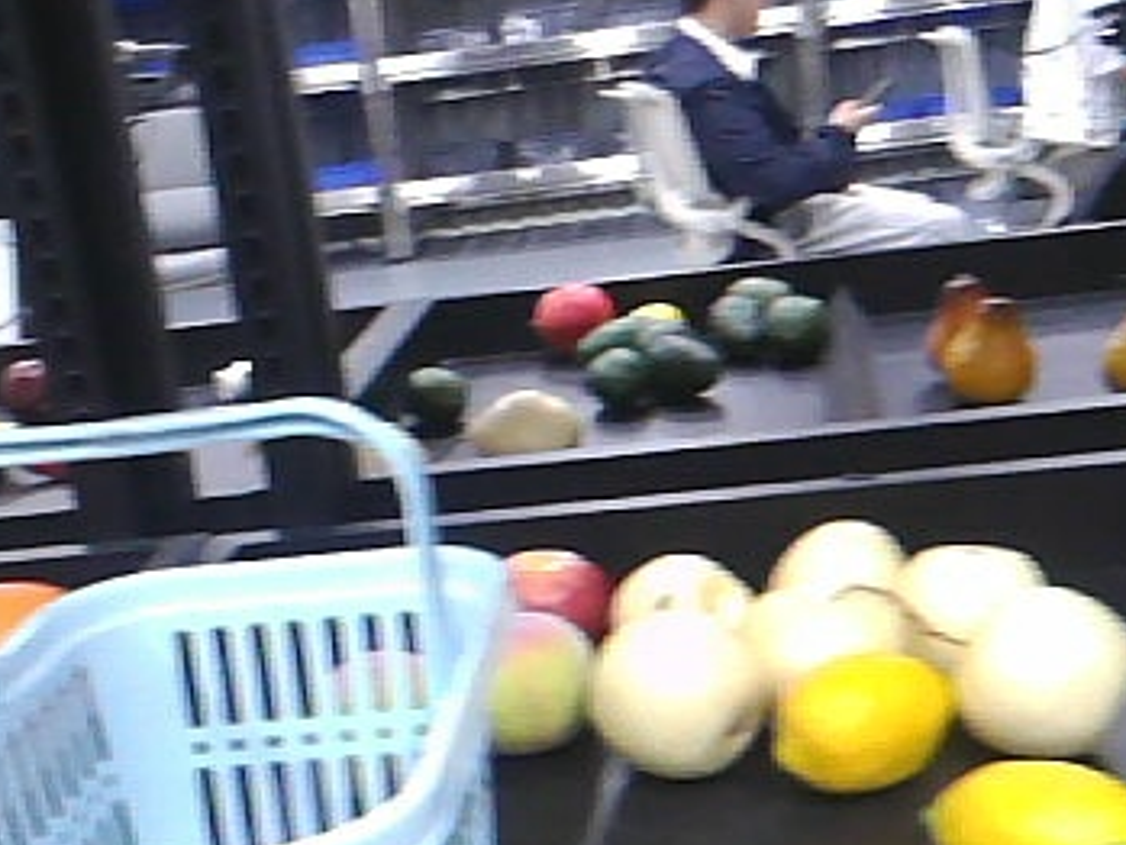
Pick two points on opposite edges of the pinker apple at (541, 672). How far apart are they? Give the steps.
True size ≈ 7.3 cm
Endpoints: (533, 753), (548, 615)
Apparent size = √((548 − 533)² + (753 − 615)²) = 139 px
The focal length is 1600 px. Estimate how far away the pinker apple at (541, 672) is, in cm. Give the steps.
Depth = focal length × true size / apparent size = 1600 × 7.3 / 139 = 84.0 cm
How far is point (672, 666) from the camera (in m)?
0.760
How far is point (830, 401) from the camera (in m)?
1.369
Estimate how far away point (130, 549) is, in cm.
104.1
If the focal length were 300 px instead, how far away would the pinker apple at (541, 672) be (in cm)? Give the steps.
Depth = focal length × true size / apparent size = 300 × 7.3 / 139 = 15.8 cm
